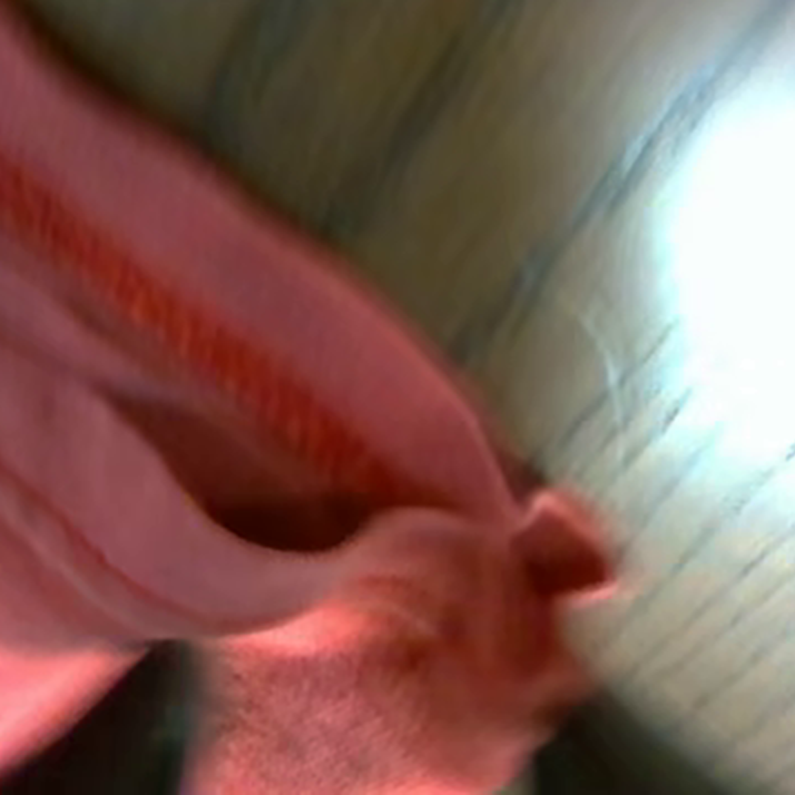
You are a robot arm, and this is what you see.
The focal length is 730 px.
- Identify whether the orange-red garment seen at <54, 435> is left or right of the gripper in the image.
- left
